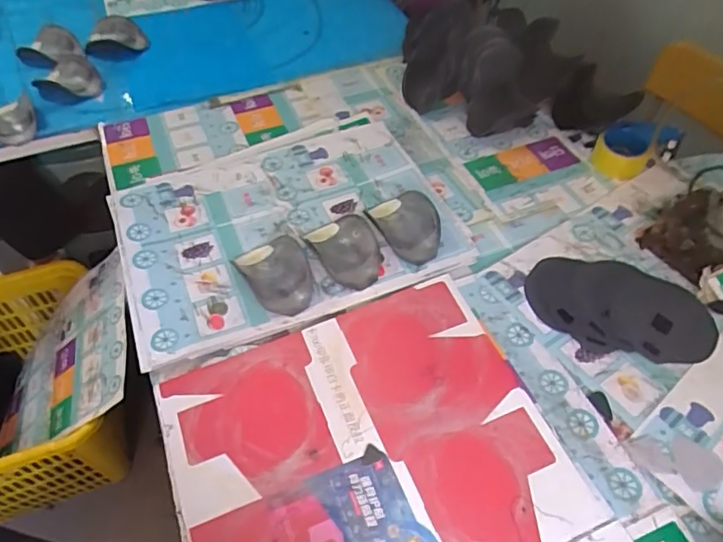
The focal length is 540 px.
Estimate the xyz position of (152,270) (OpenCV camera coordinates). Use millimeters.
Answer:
(-341, -1, 889)

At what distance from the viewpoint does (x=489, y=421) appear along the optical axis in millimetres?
727

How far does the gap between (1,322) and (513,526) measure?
1.442m

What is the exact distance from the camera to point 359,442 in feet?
2.321

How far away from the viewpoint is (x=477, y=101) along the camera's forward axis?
1150mm

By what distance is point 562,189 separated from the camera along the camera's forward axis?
41.68 inches

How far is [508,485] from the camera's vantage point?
2.227 feet

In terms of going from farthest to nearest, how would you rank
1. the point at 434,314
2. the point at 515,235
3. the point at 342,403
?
the point at 515,235 > the point at 434,314 > the point at 342,403

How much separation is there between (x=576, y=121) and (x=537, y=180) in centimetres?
22.6

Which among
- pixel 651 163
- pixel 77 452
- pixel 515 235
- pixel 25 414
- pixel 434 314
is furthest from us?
pixel 25 414

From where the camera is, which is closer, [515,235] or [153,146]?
[515,235]

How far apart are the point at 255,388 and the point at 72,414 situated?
0.643m

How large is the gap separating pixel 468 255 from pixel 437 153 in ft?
0.995

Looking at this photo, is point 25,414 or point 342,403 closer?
point 342,403

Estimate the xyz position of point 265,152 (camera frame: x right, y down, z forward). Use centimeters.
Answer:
(-19.3, -23.9, 109.5)

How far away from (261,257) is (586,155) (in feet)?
2.372

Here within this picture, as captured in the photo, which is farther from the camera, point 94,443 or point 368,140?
point 94,443

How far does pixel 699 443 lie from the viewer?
0.725m

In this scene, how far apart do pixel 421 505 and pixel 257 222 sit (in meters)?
0.550

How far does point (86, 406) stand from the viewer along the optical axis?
1151mm

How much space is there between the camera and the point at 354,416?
734 mm

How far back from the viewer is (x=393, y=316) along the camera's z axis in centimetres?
83.7

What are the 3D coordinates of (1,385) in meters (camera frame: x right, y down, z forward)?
(-0.998, 0.318, 1.510)
